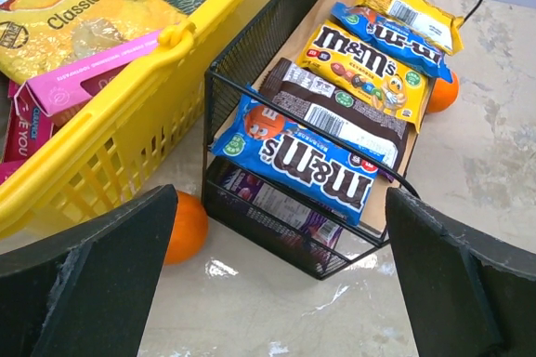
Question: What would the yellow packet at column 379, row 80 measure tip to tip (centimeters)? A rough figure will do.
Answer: 12 cm

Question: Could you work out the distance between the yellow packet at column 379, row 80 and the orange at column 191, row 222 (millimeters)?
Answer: 223 mm

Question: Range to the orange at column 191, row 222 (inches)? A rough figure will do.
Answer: 14 in

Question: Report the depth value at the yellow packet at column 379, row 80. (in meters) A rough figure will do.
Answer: 0.33 m

